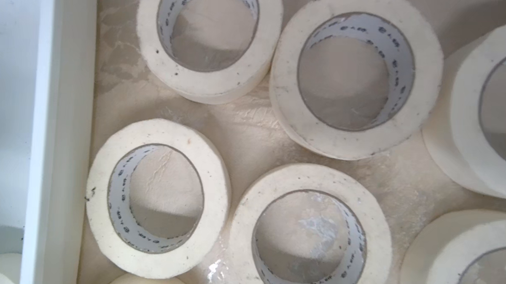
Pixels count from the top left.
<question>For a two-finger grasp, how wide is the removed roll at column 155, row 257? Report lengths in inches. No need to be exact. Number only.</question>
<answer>5</answer>
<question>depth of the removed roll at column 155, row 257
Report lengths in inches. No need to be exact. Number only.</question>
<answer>9</answer>
